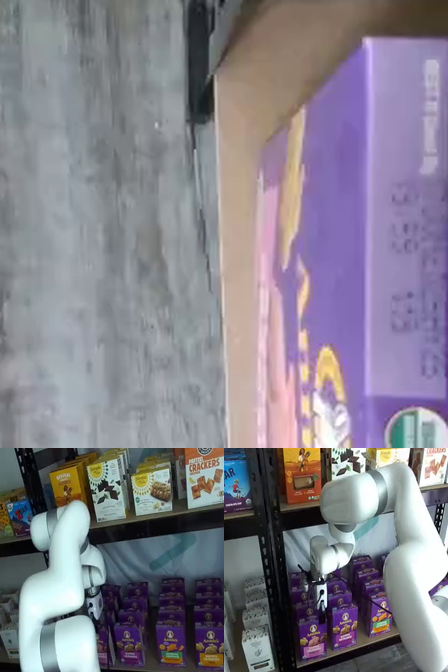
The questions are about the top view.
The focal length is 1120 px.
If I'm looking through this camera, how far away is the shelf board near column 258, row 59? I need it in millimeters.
382
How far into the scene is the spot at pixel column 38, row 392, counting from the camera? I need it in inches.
17.3
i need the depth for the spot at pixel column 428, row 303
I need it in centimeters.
17.9
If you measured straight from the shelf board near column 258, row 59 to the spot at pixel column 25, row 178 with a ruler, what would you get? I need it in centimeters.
11.7
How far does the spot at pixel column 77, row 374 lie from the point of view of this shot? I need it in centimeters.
44.2
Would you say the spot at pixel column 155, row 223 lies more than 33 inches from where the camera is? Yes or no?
no
